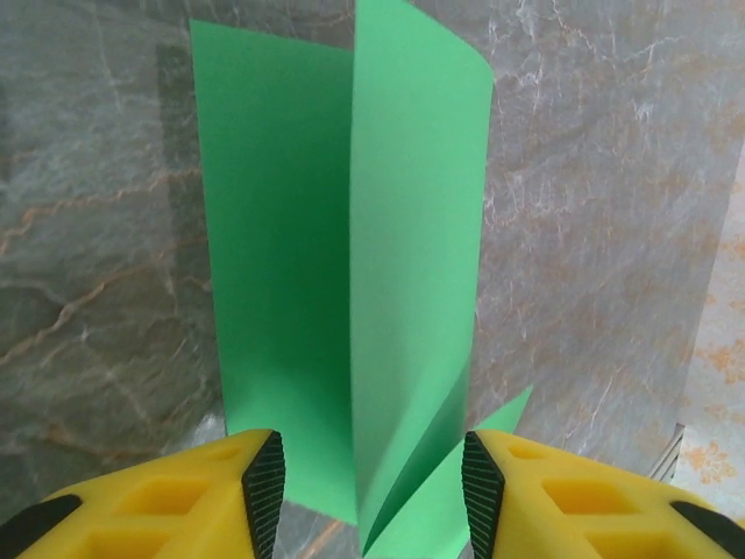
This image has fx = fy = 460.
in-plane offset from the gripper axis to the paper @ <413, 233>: 1 cm right, 3 cm up
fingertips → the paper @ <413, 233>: 6 cm
